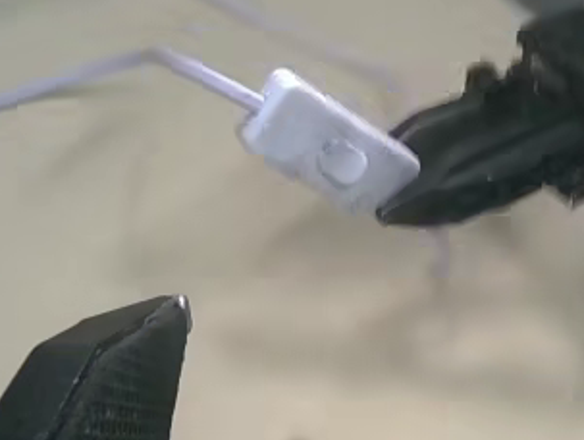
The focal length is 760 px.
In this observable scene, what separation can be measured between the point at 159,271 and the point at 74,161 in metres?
0.054

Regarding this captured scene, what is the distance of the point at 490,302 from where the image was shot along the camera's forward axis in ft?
1.091

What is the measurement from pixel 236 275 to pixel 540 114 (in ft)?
0.401

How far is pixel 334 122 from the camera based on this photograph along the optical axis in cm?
21.1

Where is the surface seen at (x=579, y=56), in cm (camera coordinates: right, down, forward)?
(9.3, -5.3, 23.9)

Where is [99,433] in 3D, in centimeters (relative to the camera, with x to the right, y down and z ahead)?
(-1.8, 2.0, 7.4)

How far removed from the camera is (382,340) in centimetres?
29.1

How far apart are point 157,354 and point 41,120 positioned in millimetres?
222

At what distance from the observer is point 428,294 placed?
0.320m

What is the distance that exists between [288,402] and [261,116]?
0.101m

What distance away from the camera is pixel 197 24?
386 millimetres

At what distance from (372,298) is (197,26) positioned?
6.65 inches

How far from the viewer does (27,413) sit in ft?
0.230

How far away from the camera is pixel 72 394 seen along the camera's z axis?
7.2 cm

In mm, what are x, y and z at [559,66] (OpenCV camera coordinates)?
(89, -51, 245)

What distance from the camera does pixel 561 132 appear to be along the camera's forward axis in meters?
0.243

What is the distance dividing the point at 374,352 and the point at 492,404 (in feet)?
0.172

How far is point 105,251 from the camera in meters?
0.265
